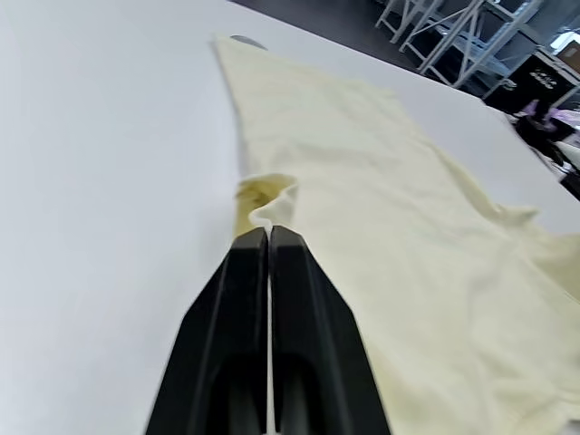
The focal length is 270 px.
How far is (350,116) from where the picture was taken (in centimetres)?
35.0

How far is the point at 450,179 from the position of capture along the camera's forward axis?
0.373 meters

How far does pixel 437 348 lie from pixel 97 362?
0.203 metres

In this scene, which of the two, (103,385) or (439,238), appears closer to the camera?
(103,385)

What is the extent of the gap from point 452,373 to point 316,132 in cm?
23.9

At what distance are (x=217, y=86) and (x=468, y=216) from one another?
323 millimetres

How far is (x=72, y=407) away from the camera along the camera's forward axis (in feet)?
0.340

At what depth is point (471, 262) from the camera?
27.3 cm

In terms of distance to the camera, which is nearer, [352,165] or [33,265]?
[33,265]

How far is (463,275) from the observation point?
0.252 m

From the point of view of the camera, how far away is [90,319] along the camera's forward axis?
12.3 centimetres

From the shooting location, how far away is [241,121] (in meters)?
0.255

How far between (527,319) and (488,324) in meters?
0.065

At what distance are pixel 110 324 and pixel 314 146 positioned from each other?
217 millimetres

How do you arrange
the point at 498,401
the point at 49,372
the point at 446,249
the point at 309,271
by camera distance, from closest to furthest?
the point at 309,271
the point at 49,372
the point at 498,401
the point at 446,249

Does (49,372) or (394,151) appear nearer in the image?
(49,372)

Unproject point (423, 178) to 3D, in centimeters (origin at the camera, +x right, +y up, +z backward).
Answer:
(16.7, 6.2, -33.9)

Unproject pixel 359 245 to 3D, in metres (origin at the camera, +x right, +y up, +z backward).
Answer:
(0.057, -0.013, -0.222)

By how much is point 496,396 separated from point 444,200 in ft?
0.698

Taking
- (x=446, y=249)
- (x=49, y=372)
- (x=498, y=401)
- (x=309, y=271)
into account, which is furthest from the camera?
(x=446, y=249)

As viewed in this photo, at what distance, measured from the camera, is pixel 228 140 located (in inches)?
9.29

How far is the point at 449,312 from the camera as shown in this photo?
0.218 metres

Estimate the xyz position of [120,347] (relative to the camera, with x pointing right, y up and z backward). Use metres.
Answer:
(-0.074, -0.052, -0.122)
